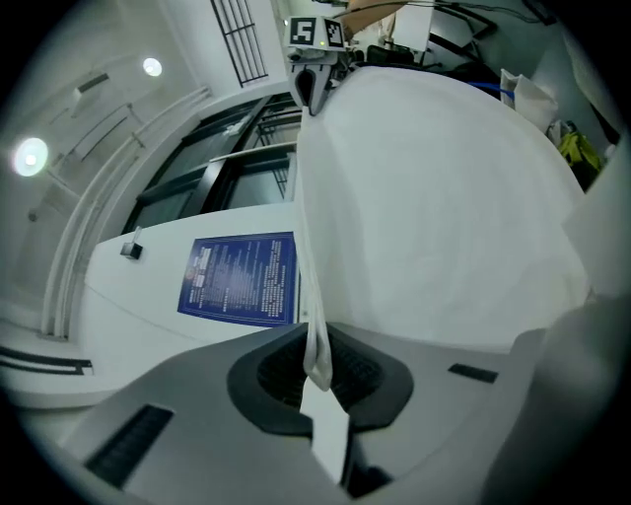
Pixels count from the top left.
**Question:** What's the depth of the point at column 269, row 136 in this frame? [inches] Answer in JSON.
**Answer:** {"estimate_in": 59.0}

**Question:** What is the direct line distance between the point at column 250, row 232 and the point at column 297, row 117? [inches] Answer in JSON.
**Answer:** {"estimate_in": 74.5}

**Question:** Is the point at column 272, row 256 set back farther from the camera than the point at column 236, row 148? Answer in JSON.
**Answer:** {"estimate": false}

